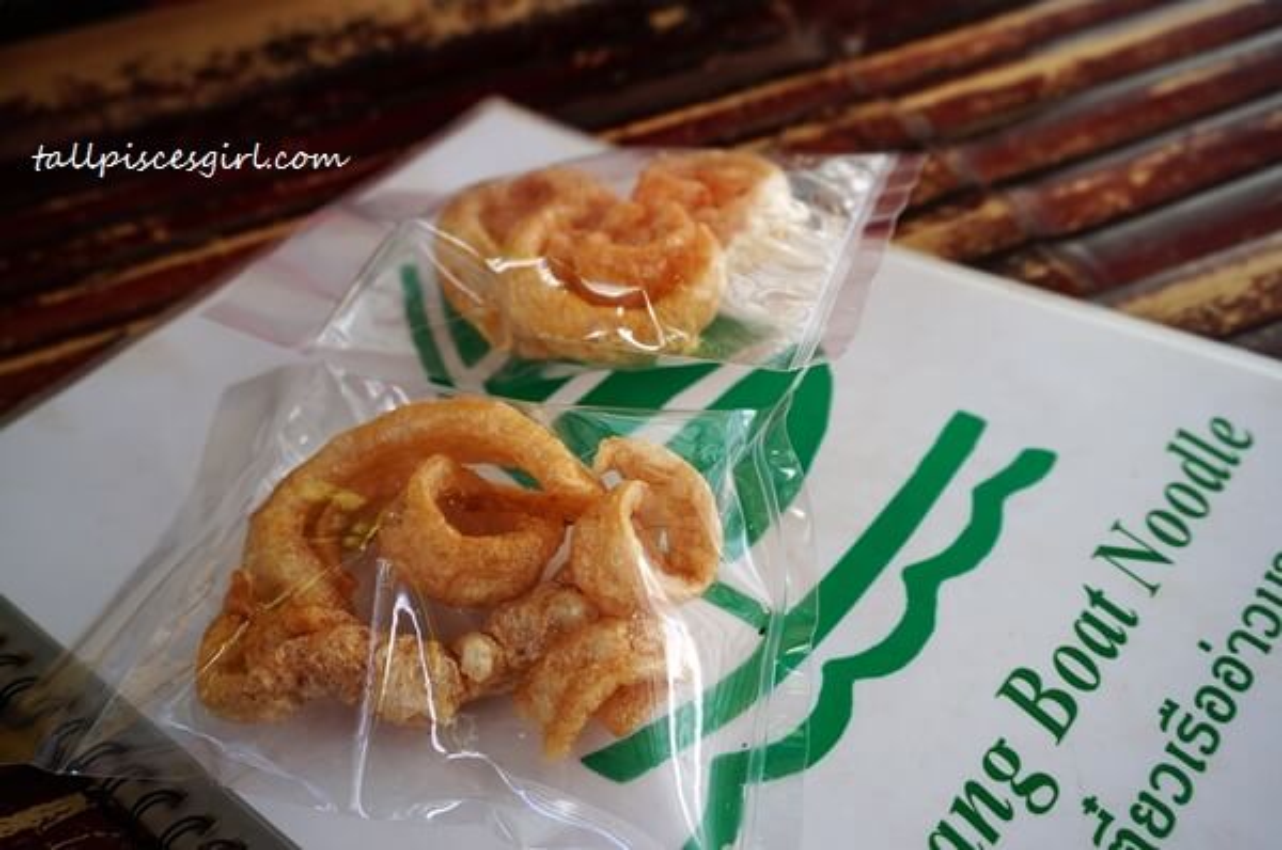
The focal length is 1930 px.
The pork crackling snack @ column 471, row 569 has a width of 3.4 inches.
Measured from the camera, the clear plastic packaging @ column 629, row 265 is 15.0 inches away.
